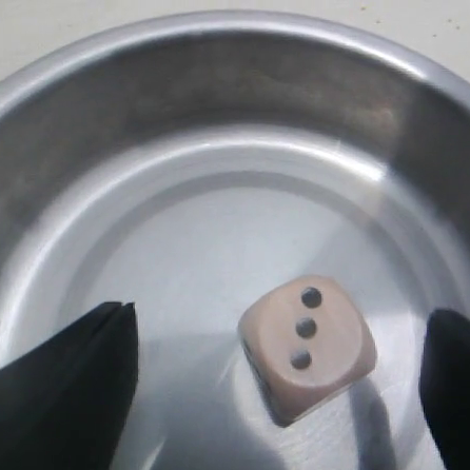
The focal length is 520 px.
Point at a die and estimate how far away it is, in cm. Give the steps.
Pixel: (305, 332)
Opposite edges: (275, 289), (333, 395)
Span in the image = √((333 - 275)² + (395 - 289)²) = 121 px
Actual span ≈ 3.1 cm
Distance from the camera = focal length · actual span / span in the image = 520 · 3.1 / 121 = 13.3 cm
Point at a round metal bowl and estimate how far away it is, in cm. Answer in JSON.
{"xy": [182, 163], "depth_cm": 18.5}
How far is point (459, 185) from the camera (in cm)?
16.2
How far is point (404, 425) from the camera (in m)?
0.150
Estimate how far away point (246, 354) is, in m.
0.150
